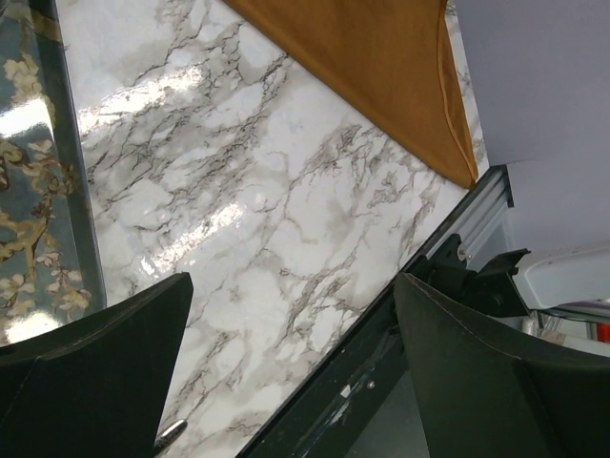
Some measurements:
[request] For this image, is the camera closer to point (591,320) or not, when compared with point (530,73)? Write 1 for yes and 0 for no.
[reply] 0
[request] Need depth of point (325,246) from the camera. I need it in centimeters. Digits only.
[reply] 43.3
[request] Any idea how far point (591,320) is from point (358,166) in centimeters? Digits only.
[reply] 66.7
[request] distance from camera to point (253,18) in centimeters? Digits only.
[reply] 34.9
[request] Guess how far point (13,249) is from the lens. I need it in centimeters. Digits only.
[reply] 24.2
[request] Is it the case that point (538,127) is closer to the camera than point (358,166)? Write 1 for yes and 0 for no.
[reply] 0
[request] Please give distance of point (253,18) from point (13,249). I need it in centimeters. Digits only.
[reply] 27.7
